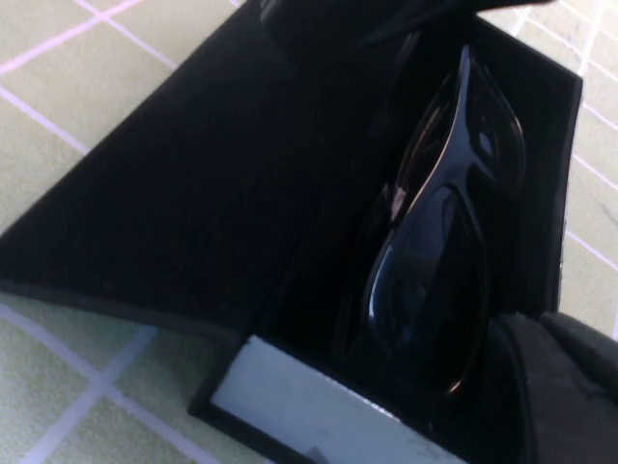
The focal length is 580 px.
Input: Which is further into the scene, the spot at pixel (79, 54) or the hinged flap lid near (164, 203)? Use a full sentence.
Output: When the spot at pixel (79, 54) and the hinged flap lid near (164, 203) are compared by camera distance, the farther is the spot at pixel (79, 54).
Input: Of the spot at pixel (165, 443) and the spot at pixel (164, 74), which sits deeper in the scene? Use a full sentence.
Output: When the spot at pixel (165, 443) and the spot at pixel (164, 74) are compared by camera distance, the farther is the spot at pixel (164, 74).
Input: Is the spot at pixel (497, 21) nearer than 600 millimetres to the camera or not?
Output: yes
Input: Looking at this photo, is the spot at pixel (199, 31) or the spot at pixel (554, 361) farther from where the picture was taken? Use a full sentence.
Output: Of the spot at pixel (199, 31) and the spot at pixel (554, 361), the one farther from the camera is the spot at pixel (199, 31).
Input: dist the spot at pixel (497, 21) to the hinged flap lid near (164, 203)? (in mm) Use a full sentence.
Output: A string stretched from the spot at pixel (497, 21) to the hinged flap lid near (164, 203) would measure 260 millimetres.
Input: dist the spot at pixel (164, 74) to the spot at pixel (554, 361)? (in mm) Use a full sentence.
Output: The segment joining the spot at pixel (164, 74) and the spot at pixel (554, 361) has a length of 143 millimetres.
